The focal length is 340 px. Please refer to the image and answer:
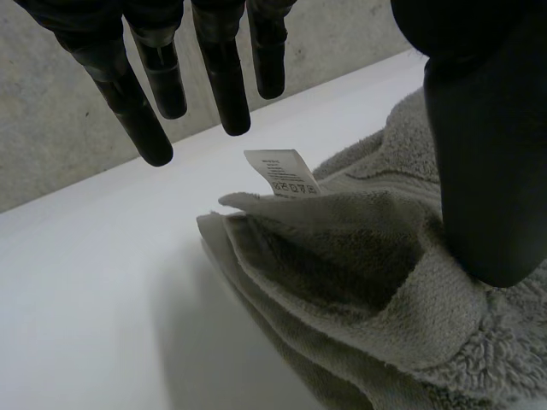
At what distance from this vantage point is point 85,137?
0.565 metres

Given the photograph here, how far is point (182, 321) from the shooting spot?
23.9 centimetres

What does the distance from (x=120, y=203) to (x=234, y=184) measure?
0.516 feet

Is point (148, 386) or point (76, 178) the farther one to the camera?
point (76, 178)

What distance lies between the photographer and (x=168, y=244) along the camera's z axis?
32.6 centimetres

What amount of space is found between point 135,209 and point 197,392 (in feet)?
0.899

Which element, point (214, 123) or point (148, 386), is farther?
point (214, 123)

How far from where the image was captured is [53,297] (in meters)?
0.295

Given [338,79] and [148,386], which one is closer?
[148,386]

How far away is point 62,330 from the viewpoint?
257 millimetres

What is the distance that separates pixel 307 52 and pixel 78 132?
1.510ft

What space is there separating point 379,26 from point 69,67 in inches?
24.48

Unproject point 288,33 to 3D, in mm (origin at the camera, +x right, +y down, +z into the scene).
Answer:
(28, -345, 660)

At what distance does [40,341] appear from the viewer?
252 millimetres

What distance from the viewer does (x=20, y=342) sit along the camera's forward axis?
10.05 inches

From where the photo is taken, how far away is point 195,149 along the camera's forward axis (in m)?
0.556

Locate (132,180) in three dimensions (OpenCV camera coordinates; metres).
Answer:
(-0.212, -0.041, 0.502)

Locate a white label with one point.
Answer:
[286,173]
